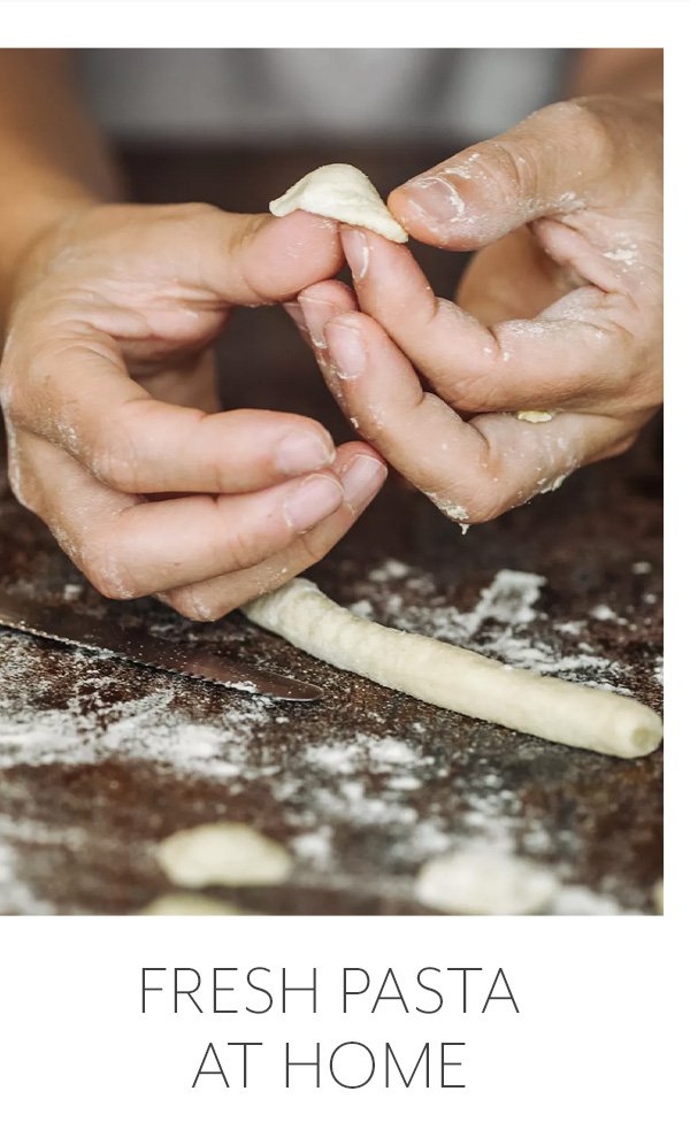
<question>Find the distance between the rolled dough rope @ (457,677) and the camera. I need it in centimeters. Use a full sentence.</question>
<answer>The depth of the rolled dough rope @ (457,677) is 45 centimeters.</answer>
